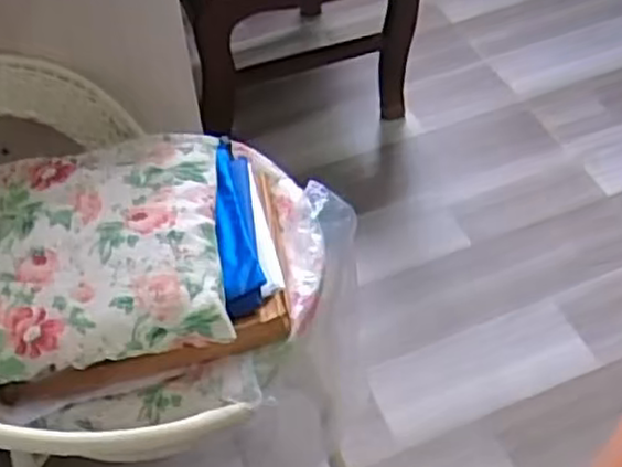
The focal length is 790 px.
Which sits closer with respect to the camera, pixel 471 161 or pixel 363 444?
pixel 363 444

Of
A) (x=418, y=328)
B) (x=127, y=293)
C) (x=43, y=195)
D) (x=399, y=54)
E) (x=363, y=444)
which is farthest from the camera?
(x=399, y=54)

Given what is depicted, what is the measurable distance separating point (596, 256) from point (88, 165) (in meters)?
0.922

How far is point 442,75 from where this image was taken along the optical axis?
1.691 metres

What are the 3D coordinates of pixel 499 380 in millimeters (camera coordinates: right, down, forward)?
(300, 233, 1284)

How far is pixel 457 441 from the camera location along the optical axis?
1223 mm

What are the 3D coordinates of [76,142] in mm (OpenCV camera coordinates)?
(-313, -121, 1044)

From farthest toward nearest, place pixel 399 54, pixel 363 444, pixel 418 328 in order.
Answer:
pixel 399 54 → pixel 418 328 → pixel 363 444

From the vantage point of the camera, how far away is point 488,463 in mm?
1201

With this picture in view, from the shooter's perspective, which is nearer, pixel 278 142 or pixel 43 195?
pixel 43 195

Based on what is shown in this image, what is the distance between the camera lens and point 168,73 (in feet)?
3.621

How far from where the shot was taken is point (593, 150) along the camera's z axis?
5.112 feet

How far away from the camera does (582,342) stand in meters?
1.313

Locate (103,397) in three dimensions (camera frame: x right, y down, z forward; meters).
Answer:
(-0.220, 0.173, 0.838)

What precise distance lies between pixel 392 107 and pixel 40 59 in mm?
820

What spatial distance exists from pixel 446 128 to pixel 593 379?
57.7cm

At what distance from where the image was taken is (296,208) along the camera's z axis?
957mm

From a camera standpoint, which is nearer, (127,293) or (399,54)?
(127,293)

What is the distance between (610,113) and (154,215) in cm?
112.1

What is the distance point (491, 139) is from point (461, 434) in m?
0.621

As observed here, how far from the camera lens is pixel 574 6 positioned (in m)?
1.797

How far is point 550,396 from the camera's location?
1.260 m

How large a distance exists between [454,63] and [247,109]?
1.589 ft
